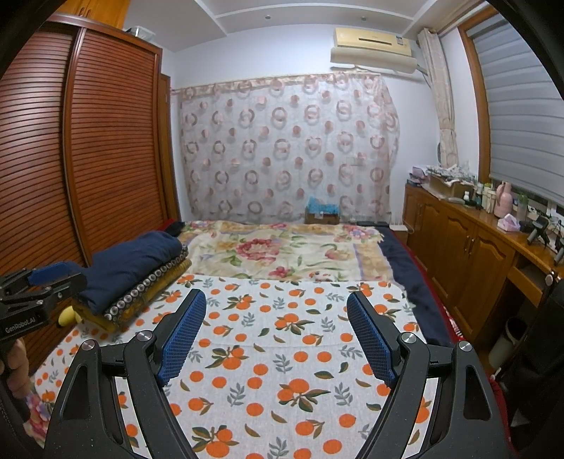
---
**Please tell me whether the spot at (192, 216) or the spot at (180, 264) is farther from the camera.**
spot at (192, 216)

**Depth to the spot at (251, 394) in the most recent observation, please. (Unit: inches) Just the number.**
9.1

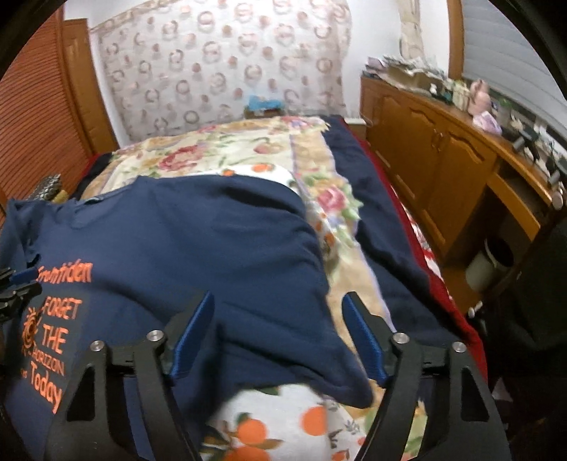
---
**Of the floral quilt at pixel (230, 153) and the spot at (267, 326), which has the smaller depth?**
spot at (267, 326)

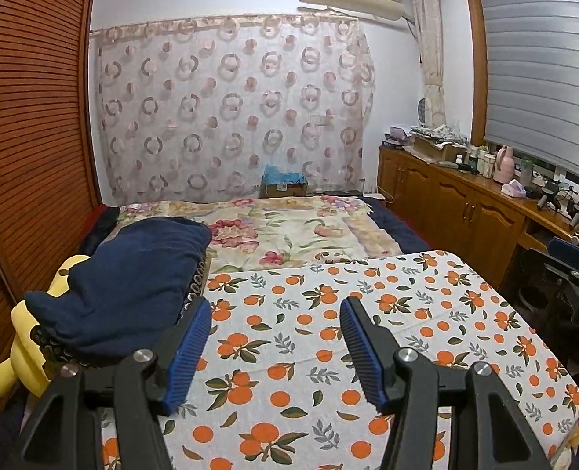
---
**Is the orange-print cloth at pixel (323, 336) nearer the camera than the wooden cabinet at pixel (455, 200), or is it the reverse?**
orange-print cloth

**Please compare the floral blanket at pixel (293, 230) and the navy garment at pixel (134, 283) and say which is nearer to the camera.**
navy garment

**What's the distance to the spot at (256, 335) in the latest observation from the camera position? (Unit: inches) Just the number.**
13.4

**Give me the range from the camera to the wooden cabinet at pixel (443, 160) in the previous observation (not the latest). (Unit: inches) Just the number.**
32.5

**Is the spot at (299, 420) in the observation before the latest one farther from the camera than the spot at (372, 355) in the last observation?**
yep

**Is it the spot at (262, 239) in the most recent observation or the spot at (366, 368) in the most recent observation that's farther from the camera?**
spot at (262, 239) in the most recent observation

